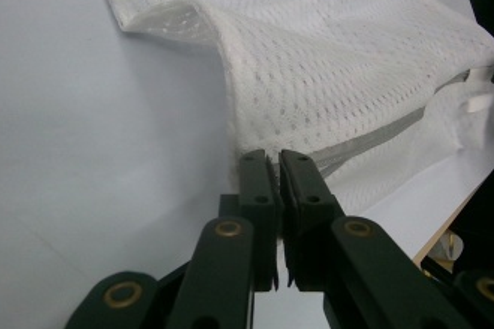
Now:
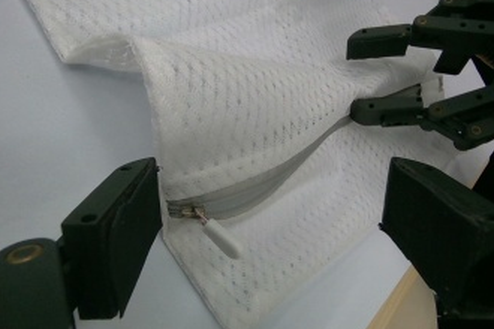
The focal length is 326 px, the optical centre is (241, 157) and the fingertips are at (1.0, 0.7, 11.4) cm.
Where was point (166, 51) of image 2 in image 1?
[236, 22]
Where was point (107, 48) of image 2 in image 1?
[166, 16]
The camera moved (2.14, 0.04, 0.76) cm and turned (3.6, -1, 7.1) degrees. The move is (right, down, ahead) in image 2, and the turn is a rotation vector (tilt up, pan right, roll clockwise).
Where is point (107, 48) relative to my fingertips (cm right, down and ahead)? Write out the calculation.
Match in image 1: (166, 16)
Lens distortion: small
Corrected for the turn = (166, 16) rotated by (-3.6, 1, -7.1) degrees = (159, 50)
Shift in x = 159 − 107 = 52 px
Pixels from centre = 159 − 241 = -82 px
Depth = (focal length × move right − pixels from centre × move ahead) ÷ shift = (326 × 2.14 − (-82) × 0.76) ÷ 52 = (697.64 − (-62.32)) ÷ 52 = 759.96 ÷ 52 = 14.6 cm
Right of the camera = (x − centre x) × depth ÷ focal length = (107 − 241) × 14.6 ÷ 326 = -6.0 cm
Down from the camera = (y − centre y) × depth ÷ focal length = (48 − 157) × 14.6 ÷ 326 = -4.9 cm
From the fingertips = (right, down, depth) − fingertips = (-6.0, -4.9, 14.6) − (1.0, 0.7, 11.4) = (-7.0, -5.6, 3.2) cm
Between the fingers? no
